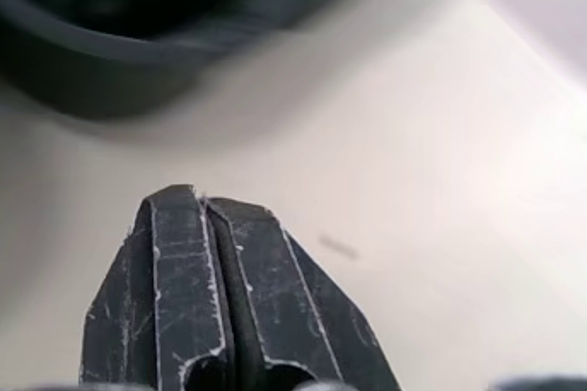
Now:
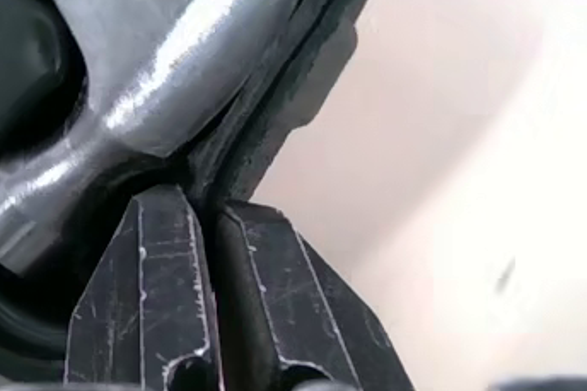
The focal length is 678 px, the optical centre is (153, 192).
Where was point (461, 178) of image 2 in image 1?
[309, 127]
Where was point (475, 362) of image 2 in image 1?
hidden
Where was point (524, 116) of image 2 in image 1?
[389, 87]
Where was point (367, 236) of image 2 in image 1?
[192, 157]
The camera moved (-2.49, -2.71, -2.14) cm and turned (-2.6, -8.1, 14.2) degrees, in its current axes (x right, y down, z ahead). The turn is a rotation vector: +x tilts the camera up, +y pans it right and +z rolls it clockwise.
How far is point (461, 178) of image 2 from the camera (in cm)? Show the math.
Match in image 1: (309, 127)
Lens distortion: small
With the camera's turn undone = (309, 127) rotated by (2.6, 8.1, -14.2) degrees = (388, 42)
Disparity in y = 42 - 178 = -136 px
Pixels from centre = 42 - 192 = -150 px
Depth = (focal length * move down - pixels from centre * move ahead) / disparity = (678 * (-2.71) - (-150) * (-2.14)) / (-136) = (-1837.38 - 321) / (-136) = -2158.38 / (-136) = 15.9 cm
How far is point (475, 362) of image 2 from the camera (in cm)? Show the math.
Match in image 1: hidden, so can't triangulate
Depth ≈ 14.1 cm
